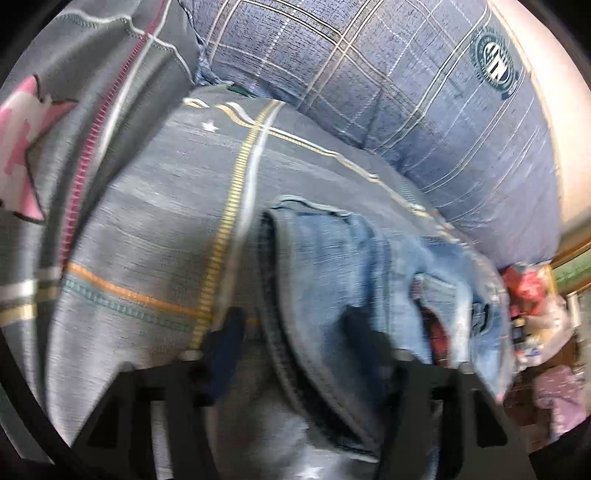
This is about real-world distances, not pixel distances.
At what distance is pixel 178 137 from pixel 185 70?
0.111m

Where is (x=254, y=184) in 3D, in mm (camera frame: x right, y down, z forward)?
(-31, -52, 170)

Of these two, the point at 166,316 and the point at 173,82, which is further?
the point at 173,82

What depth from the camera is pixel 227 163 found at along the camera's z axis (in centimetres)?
16.8

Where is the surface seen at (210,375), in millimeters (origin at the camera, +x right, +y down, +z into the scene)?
(-29, 43, 67)

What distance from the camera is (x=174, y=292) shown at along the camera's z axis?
11.1 cm

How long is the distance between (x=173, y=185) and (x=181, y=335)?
0.324ft

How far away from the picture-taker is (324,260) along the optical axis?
108 mm

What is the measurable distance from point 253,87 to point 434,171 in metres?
0.333

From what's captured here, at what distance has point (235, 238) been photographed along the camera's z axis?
0.467 ft

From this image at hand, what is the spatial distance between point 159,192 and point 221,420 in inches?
5.65

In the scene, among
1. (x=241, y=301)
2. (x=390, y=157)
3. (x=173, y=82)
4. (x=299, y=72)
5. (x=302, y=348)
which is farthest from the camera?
(x=390, y=157)

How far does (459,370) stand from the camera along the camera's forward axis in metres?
0.059

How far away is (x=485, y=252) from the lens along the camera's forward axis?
50.7 centimetres

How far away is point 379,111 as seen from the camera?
0.880 ft

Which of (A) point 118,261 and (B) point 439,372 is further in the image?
(A) point 118,261

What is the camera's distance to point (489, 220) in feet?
1.368

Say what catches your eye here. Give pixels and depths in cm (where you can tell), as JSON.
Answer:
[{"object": "pink star", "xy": [22, 147]}, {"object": "grey striped bedsheet", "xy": [155, 236], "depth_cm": 11.7}]
